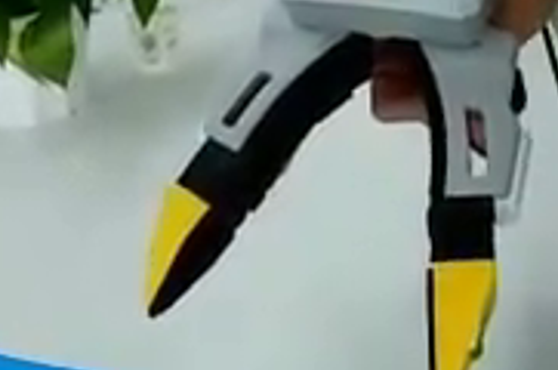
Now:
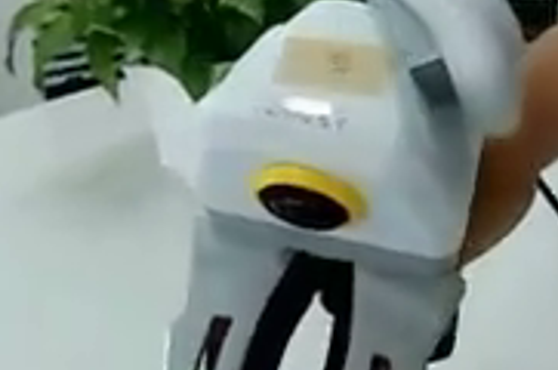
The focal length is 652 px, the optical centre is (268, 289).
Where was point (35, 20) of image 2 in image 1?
out of view
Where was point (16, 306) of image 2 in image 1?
out of view
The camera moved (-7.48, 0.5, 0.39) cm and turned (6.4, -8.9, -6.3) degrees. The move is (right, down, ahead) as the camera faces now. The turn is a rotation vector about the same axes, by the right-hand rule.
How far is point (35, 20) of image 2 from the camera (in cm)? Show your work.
Same point in image 1: out of view, so can't triangulate
Depth by eye: about 60.2 cm
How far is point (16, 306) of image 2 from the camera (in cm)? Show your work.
Same point in image 1: out of view, so can't triangulate
Depth by eye: about 46.9 cm
